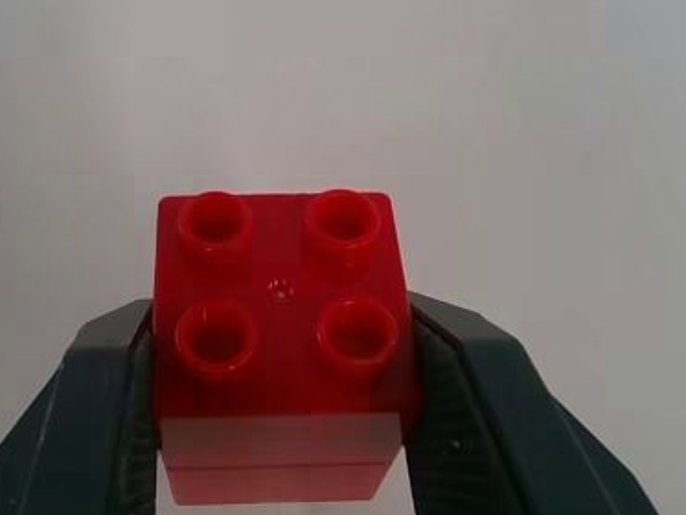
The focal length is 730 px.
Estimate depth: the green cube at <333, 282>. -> No green cube in view, so I can't say.
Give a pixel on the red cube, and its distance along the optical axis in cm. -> <282, 344>, 8.3 centimeters
